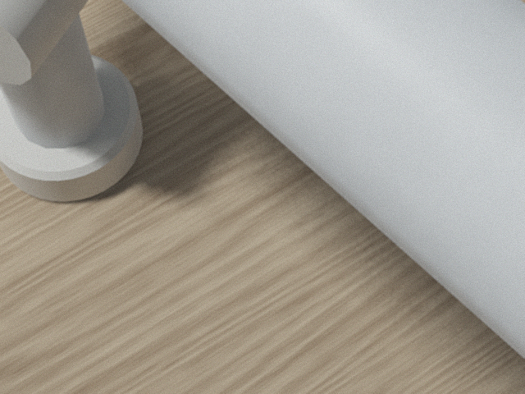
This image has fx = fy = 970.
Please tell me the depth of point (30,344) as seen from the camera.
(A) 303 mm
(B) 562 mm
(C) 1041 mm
B
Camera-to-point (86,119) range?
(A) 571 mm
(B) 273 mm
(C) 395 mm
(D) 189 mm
A
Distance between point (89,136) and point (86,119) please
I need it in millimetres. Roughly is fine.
17 mm
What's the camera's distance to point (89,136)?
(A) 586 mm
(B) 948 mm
A
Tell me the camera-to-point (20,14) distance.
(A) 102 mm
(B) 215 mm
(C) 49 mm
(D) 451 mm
D
